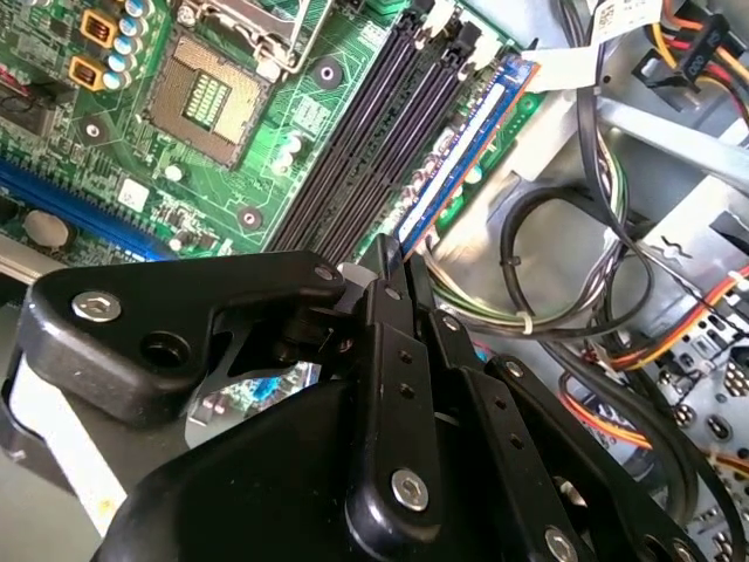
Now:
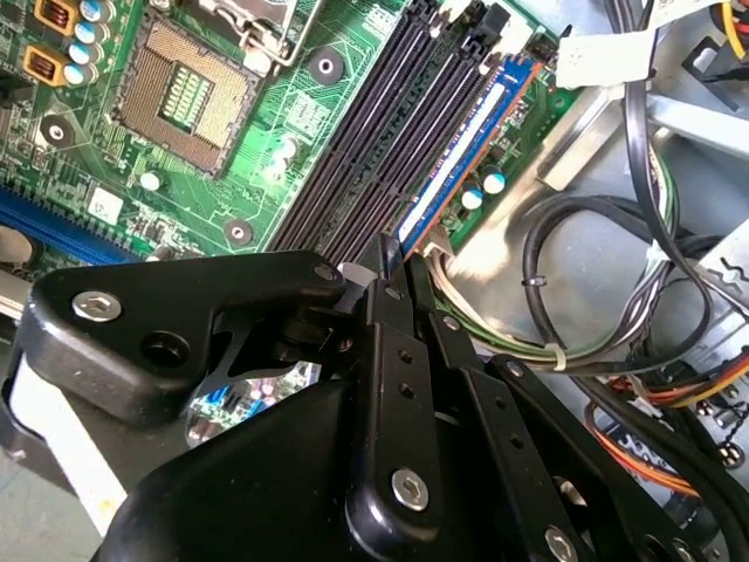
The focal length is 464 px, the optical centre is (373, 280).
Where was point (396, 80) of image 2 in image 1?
[387, 85]
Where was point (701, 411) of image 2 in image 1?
[662, 380]
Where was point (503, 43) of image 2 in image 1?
[477, 55]
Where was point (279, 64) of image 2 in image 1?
[286, 72]
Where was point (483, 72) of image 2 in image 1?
[461, 78]
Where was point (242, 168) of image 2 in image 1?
[254, 161]
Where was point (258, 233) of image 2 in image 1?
[267, 219]
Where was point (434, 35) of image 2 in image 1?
[419, 47]
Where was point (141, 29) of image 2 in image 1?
[169, 42]
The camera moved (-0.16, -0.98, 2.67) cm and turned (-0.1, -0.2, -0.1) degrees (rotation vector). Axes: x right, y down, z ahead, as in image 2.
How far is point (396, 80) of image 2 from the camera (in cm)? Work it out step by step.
Same point in image 1: (387, 85)
Lens distortion: small
Corrected for the turn = (387, 85) rotated by (0.1, 0.2, 0.1) degrees = (389, 84)
Parallax in x = 389 − 396 = -7 px, too small to triangulate
Depth ≈ 15.8 cm
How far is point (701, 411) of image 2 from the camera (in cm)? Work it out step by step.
Same point in image 1: (662, 380)
Lens distortion: small
Corrected for the turn = (662, 380) rotated by (0.1, 0.2, 0.1) degrees = (664, 380)
Parallax in x = 664 − 701 = -37 px
Pixels from centre = 664 − 373 = 291 px
Depth = (focal length × move right − pixels from centre × move ahead) ÷ parallax = (464 × (-0.16) − 291 × 2.67) ÷ (-37) = (-74.24 − 776.97) ÷ (-37) = -851.21 ÷ (-37) = 23.0 cm
